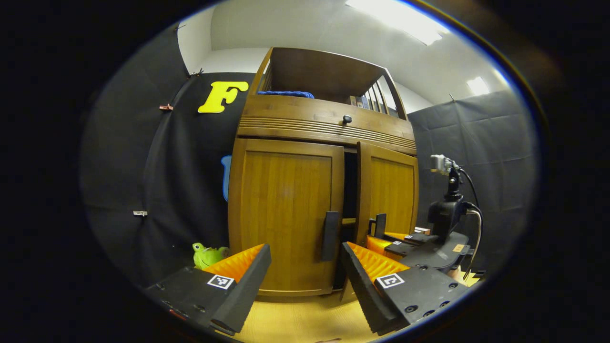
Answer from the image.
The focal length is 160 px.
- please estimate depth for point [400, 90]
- Around 1896 mm.
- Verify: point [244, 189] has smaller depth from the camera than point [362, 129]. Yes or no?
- Yes.
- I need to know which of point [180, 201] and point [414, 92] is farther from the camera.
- Point [414, 92].
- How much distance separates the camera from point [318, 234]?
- Around 357 mm.
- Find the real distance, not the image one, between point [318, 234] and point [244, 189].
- Around 221 mm.
